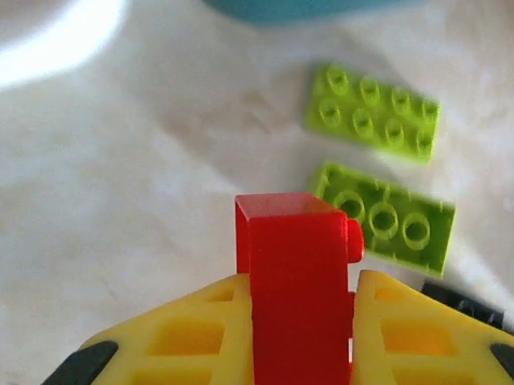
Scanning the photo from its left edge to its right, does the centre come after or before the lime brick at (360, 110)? before
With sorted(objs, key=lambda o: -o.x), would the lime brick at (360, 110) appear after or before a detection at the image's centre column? before
